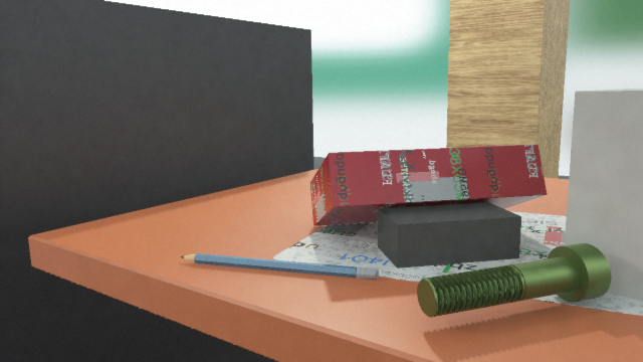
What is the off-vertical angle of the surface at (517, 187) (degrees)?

23

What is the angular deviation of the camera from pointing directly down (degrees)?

80

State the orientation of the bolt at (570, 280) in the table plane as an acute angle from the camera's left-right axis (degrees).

19

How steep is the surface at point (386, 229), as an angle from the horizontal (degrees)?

90

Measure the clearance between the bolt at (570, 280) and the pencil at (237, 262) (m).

0.06

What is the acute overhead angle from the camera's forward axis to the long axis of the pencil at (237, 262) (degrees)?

73

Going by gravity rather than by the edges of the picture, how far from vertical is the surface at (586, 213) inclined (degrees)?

0

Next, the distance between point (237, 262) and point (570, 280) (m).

0.20

